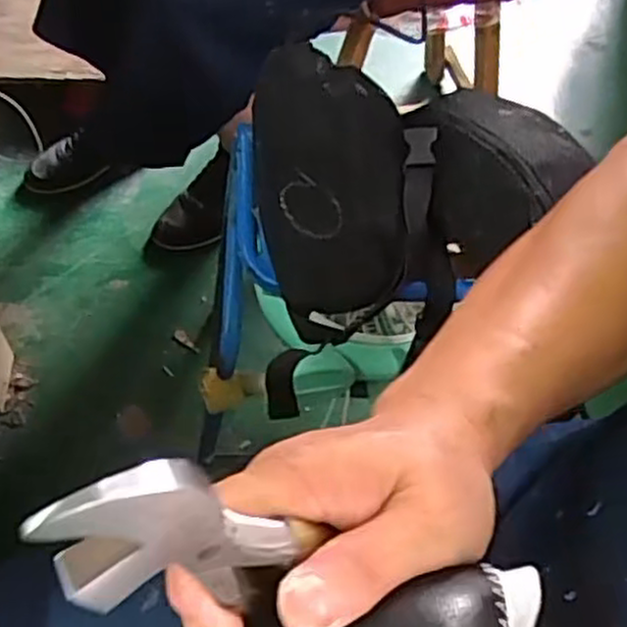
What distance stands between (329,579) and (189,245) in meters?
1.05

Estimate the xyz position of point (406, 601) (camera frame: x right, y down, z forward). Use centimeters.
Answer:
(2.7, 8.9, 23.9)

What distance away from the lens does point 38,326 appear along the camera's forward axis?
1145 millimetres

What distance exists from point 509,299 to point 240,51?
0.68m

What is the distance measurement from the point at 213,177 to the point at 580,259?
93.6 centimetres

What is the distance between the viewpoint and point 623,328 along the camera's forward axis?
0.35 metres

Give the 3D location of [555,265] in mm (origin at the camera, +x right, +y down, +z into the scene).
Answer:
(108, -22, 361)

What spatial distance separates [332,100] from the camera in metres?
0.69

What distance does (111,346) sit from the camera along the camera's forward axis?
1.14m

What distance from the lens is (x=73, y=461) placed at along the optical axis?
40.99 inches

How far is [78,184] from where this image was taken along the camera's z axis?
1297mm

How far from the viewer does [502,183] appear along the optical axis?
625mm

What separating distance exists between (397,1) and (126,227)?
57.3 cm

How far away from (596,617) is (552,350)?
103mm

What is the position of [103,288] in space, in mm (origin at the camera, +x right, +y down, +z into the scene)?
(-347, -41, 1193)

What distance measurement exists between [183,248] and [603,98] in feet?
3.13

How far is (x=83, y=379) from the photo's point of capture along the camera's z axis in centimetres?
111.2

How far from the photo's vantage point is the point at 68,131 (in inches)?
52.34
